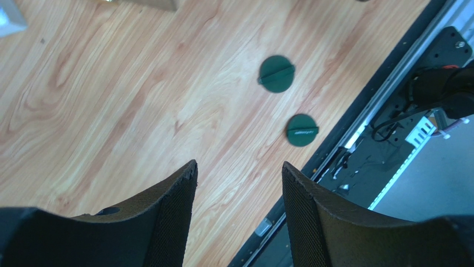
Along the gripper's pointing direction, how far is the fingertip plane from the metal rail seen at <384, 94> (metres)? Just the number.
0.223

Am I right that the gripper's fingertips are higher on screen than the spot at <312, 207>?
yes

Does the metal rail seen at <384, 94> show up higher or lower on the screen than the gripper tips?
higher

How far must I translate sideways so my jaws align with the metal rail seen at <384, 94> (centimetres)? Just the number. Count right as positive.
23.5

